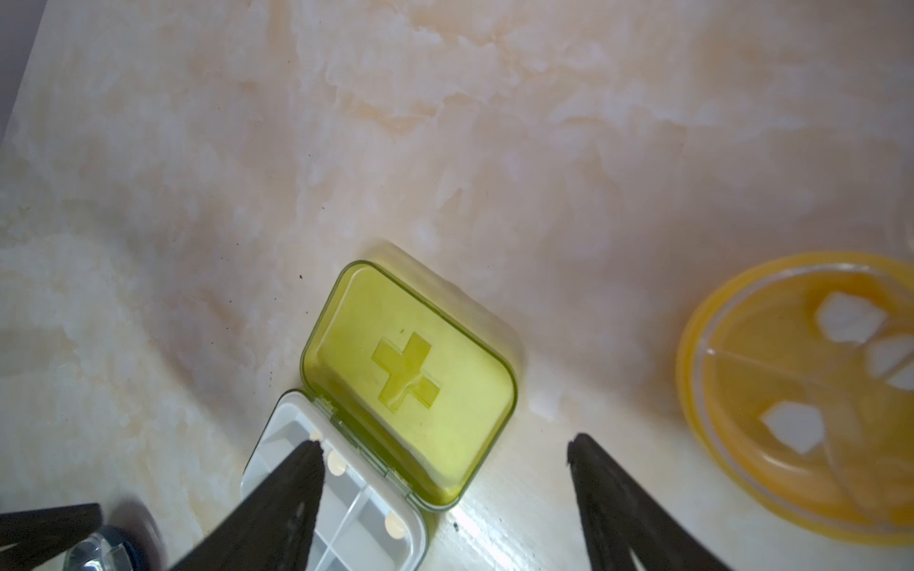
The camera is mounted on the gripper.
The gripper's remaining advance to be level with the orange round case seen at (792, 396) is 1.4 cm.
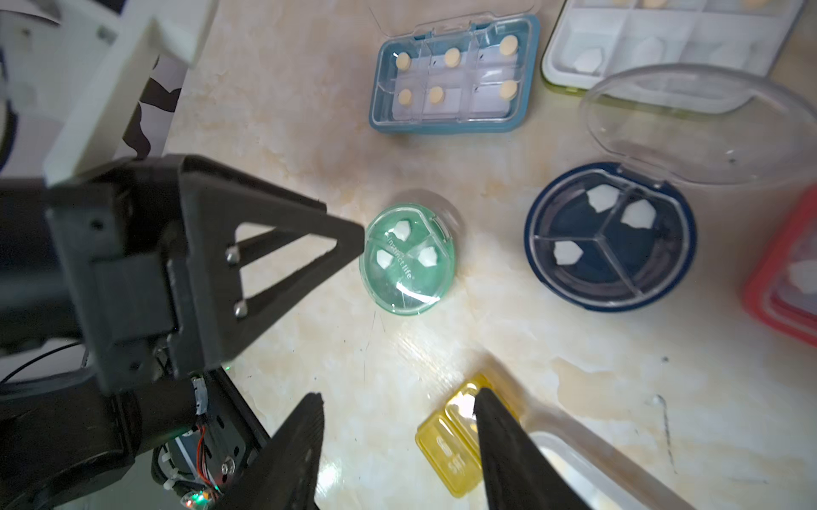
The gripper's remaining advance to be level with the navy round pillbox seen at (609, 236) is 8.1 cm.
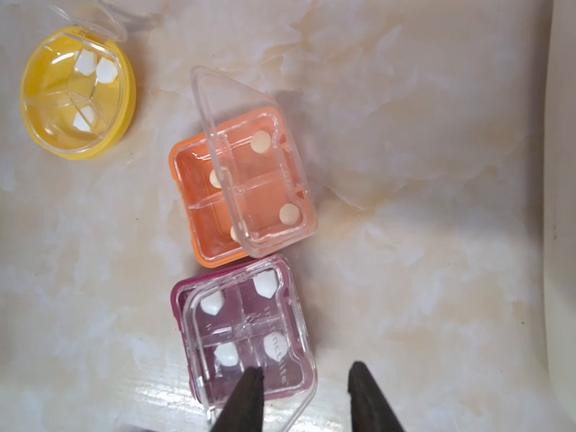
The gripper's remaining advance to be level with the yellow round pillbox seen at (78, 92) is 14.3 cm.
